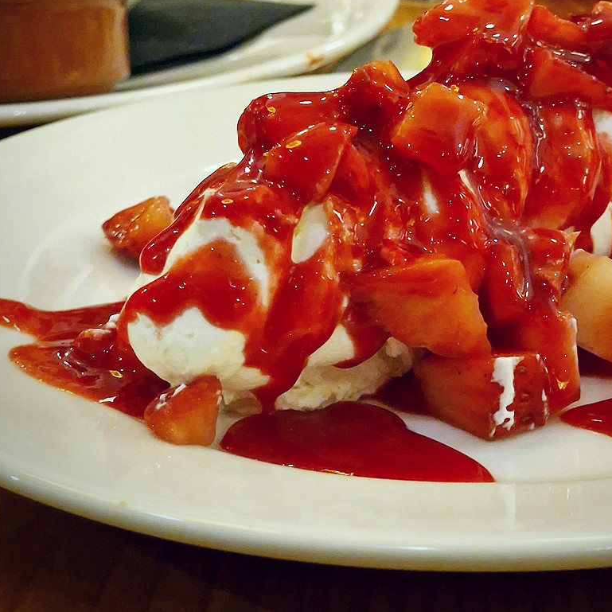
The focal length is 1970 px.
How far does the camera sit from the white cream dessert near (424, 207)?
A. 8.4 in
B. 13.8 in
B. 13.8 in
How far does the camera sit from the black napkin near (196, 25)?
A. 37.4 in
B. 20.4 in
B. 20.4 in
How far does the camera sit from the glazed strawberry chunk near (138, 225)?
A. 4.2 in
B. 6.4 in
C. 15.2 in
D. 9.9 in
C. 15.2 in
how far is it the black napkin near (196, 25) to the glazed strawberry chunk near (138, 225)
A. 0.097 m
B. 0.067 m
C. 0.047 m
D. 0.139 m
D. 0.139 m
